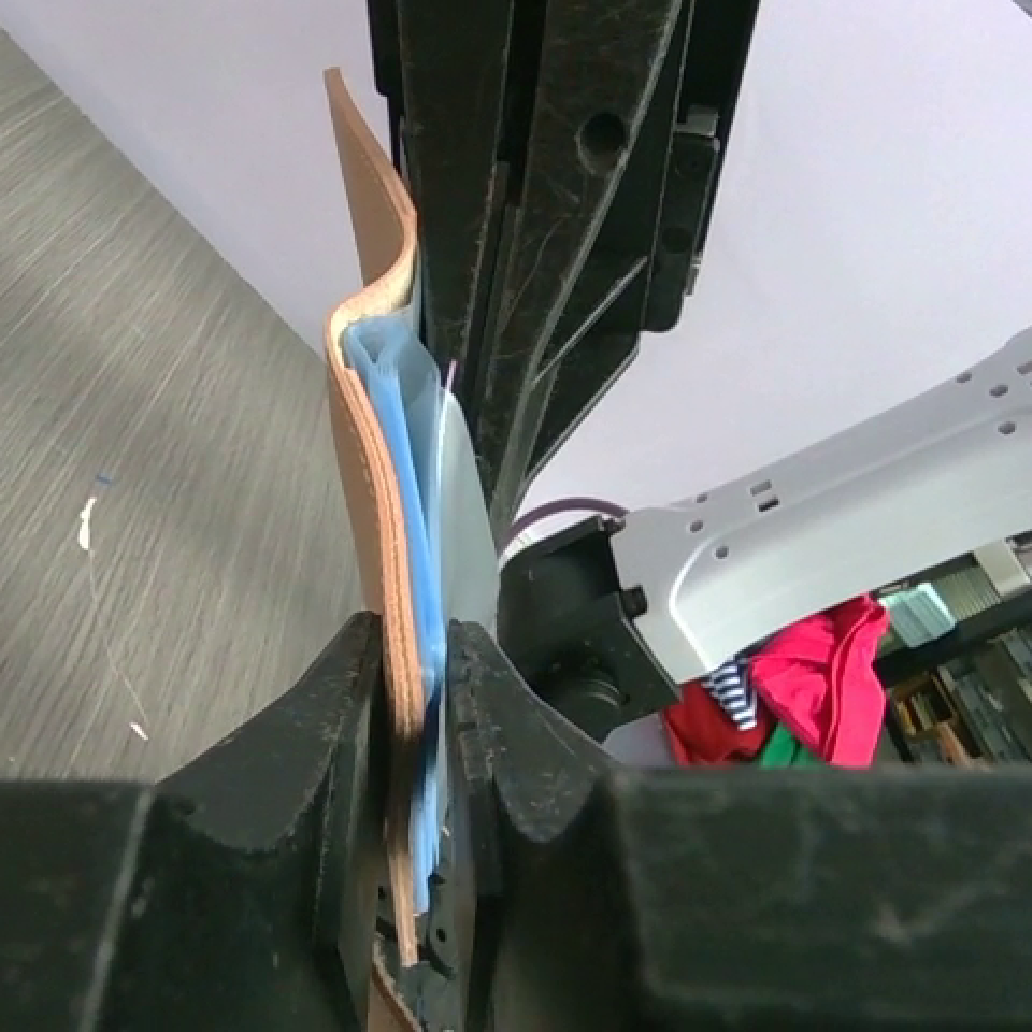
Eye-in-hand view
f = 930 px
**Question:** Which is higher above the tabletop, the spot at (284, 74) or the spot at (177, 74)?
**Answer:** the spot at (284, 74)

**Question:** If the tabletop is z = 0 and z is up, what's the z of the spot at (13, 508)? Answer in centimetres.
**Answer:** 0.0 centimeters

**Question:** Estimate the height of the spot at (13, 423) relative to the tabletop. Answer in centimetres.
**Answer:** 0.0 centimeters

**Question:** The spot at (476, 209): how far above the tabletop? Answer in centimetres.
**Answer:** 22.7 centimeters

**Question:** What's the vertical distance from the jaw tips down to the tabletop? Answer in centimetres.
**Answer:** 18.8 centimeters

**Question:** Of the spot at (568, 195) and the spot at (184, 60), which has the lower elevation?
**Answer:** the spot at (184, 60)

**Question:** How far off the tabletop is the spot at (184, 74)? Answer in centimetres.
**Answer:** 5.4 centimeters

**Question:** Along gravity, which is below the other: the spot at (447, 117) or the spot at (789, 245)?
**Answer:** the spot at (447, 117)

